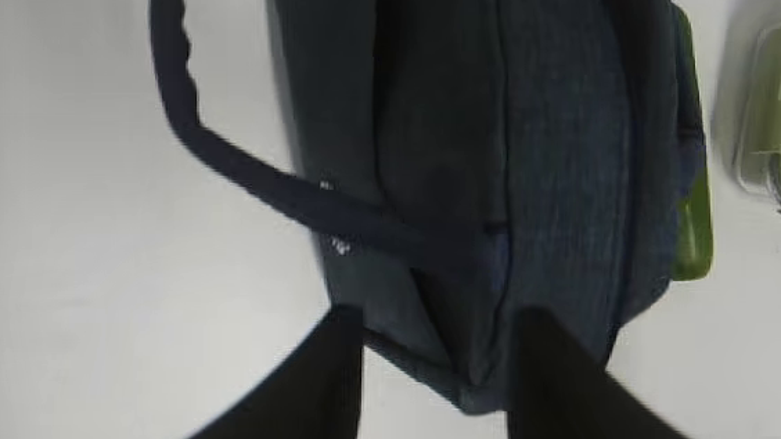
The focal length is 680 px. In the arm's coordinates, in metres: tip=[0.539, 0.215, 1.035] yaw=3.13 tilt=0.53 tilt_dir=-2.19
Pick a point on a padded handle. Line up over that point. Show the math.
Padded handle: pixel (333, 212)
Where the gripper would land: (281, 274)
Error right in the image ≈ 0.000 m
Error up in the image ≈ 0.030 m
Image right, in the arm's axes = (cos(yaw), sin(yaw)) = (cos(3.13), sin(3.13)) = (-1.000, 0.012)
Image up, in the arm's axes = (-sin(yaw), cos(yaw)) = (-0.012, -1.000)
Move = error right * image right + error up * image up = 0.000 * (-1.000, 0.012) + 0.030 * (-0.012, -1.000) = (0.000, -0.030) m
Target = tip + move = (0.539, 0.215) + (0.000, -0.030) = (0.539, 0.185) m
Length of the move = sqrt(0.000^2 + (-0.030)^2) = 0.030 m
Lined up already (within 0.02 m)? 0.030 >= 0.02, so no
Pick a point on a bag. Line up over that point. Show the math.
Bag: pixel (479, 35)
Where the gripper would land: (281, 274)
Error right in the image ≈ 0.039 m
Error up in the image ≈ 0.085 m
Image right, in the arm's axes = (cos(yaw), sin(yaw)) = (cos(3.13), sin(3.13)) = (-1.000, 0.012)
Image up, in the arm's axes = (-sin(yaw), cos(yaw)) = (-0.012, -1.000)
Move = error right * image right + error up * image up = 0.039 * (-1.000, 0.012) + 0.085 * (-0.012, -1.000) = (-0.040, -0.085) m
Target = tip + move = (0.539, 0.215) + (-0.040, -0.085) = (0.499, 0.130) m
Length of the move = sqrt((-0.040)^2 + (-0.085)^2) = 0.094 m
Lined up already (within 0.02 m)? 0.094 >= 0.02, so no
